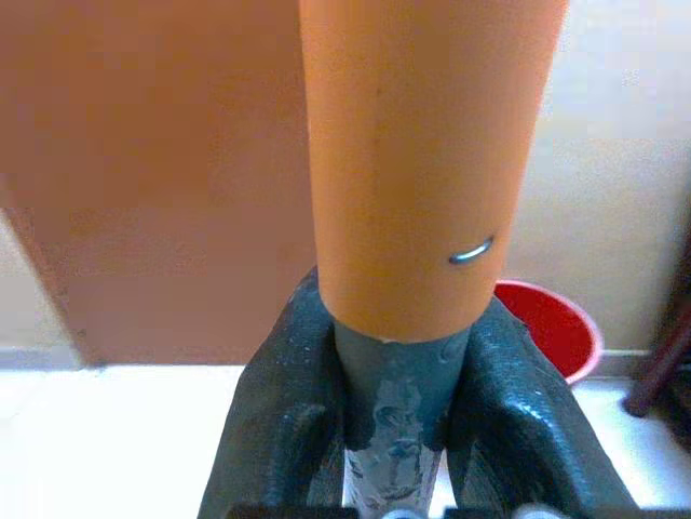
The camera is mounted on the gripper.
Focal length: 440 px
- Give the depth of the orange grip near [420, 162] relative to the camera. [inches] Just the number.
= 2.4
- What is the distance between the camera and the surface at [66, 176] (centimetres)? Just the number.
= 81.4
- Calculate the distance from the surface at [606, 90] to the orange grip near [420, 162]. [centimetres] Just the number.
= 77.1
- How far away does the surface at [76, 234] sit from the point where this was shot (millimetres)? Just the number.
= 869
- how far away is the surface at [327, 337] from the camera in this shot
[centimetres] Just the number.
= 6.8
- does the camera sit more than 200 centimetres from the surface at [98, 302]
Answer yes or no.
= No
